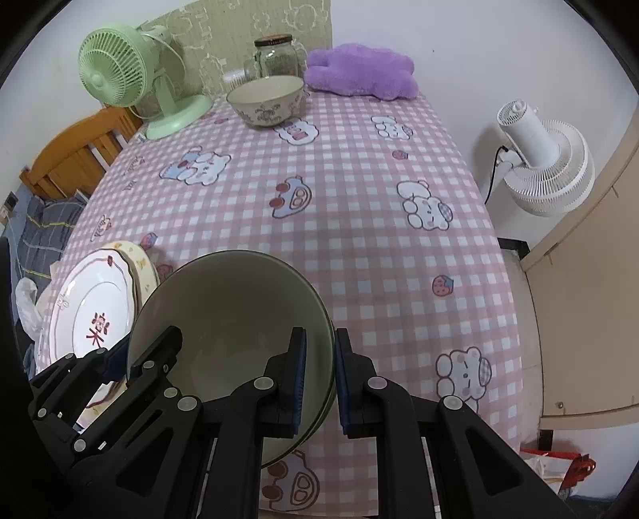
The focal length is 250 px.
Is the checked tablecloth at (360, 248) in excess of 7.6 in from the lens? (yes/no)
Yes

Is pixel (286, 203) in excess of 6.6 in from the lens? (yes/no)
Yes

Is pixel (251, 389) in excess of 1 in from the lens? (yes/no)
Yes

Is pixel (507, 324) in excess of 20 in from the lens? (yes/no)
No

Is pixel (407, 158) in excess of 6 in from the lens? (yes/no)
Yes

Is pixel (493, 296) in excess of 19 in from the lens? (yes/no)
No

